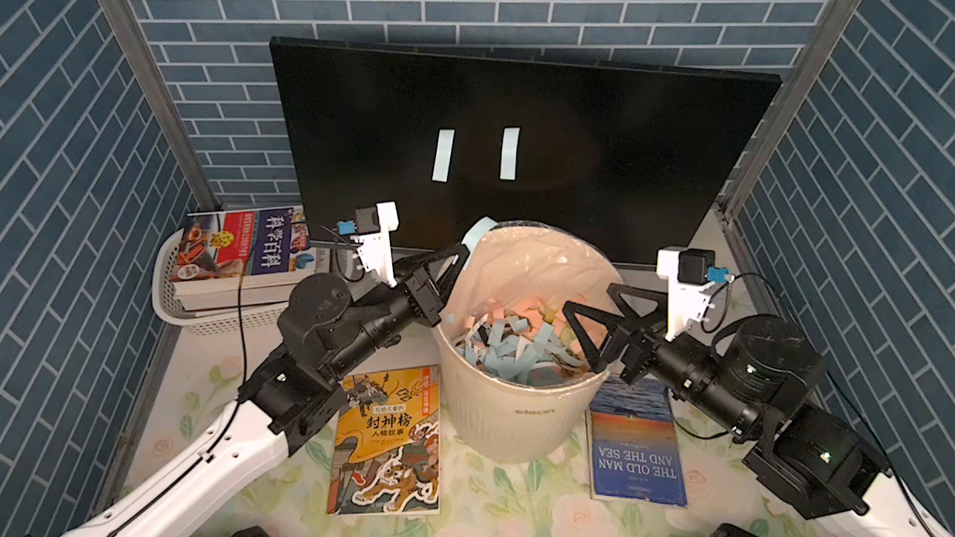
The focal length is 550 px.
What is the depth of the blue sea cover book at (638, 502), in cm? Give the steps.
Opposite edges: (590, 498), (687, 507)
True size ≈ 15.1 cm
Size in the image = √((687 - 590)² + (507 - 498)²) = 97 px
Depth = focal length · true size / size in the image = 550 · 15.1 / 97 = 85.6 cm
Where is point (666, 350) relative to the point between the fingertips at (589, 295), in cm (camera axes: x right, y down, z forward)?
5.7, 4.9, -7.9
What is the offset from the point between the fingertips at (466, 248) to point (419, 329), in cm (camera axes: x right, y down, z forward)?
-5.3, 9.0, -3.5
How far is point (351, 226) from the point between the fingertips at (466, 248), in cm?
14.2
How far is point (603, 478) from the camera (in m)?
0.838
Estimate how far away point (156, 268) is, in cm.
100.8
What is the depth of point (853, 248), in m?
0.898
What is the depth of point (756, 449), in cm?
48.3
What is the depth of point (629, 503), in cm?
82.8
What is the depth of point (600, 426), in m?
0.895
